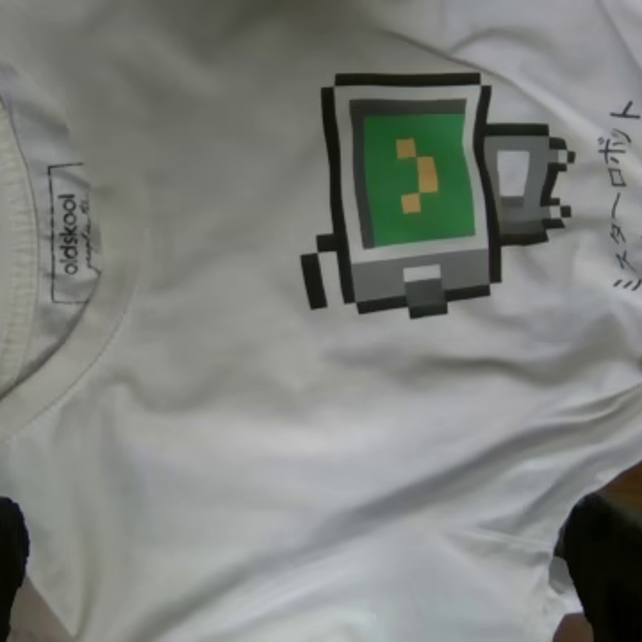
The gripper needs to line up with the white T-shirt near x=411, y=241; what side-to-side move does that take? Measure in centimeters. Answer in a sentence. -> For the fingers to line up with the white T-shirt near x=411, y=241, the hand should shift 5.5 cm to the right.
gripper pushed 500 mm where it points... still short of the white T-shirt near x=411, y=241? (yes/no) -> no
